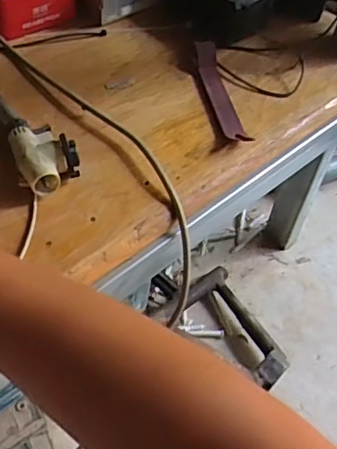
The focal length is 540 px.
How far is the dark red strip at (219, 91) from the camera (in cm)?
54.6
